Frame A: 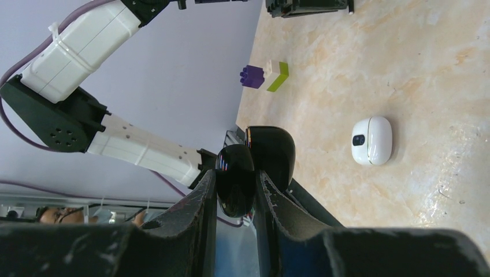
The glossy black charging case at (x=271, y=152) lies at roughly 14.9 cm from the camera.
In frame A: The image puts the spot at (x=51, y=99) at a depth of 34.8 cm.
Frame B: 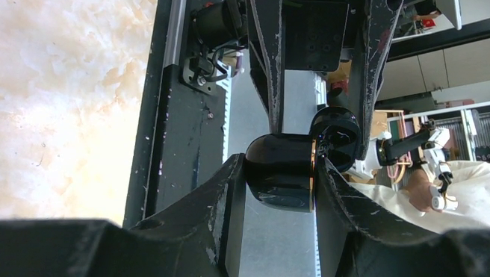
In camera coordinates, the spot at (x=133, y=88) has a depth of 39.6 cm.
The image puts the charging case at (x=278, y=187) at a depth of 12.5 cm.
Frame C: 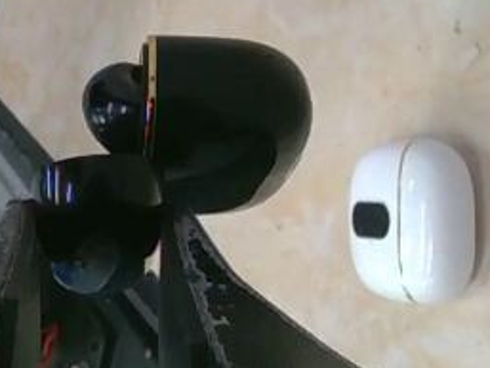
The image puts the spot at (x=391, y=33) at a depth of 31.1 cm.
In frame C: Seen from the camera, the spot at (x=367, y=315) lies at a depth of 32.4 cm.
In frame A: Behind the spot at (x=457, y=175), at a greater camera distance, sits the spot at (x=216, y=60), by 56.9 cm.
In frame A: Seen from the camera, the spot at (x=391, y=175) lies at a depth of 26.1 cm.
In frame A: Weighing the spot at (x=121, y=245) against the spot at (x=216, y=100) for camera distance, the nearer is the spot at (x=121, y=245).
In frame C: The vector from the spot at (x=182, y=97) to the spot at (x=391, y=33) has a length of 19.4 cm.
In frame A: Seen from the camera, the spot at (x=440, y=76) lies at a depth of 22.6 cm.
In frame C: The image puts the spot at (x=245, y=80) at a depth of 13.6 cm.
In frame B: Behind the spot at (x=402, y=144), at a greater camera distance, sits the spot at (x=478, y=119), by 218.8 cm.
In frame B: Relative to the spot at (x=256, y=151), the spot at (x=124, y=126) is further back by 24.9 cm.
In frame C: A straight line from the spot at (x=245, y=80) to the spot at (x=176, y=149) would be 1.6 cm long.
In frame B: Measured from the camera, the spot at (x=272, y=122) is 16.3 cm away.
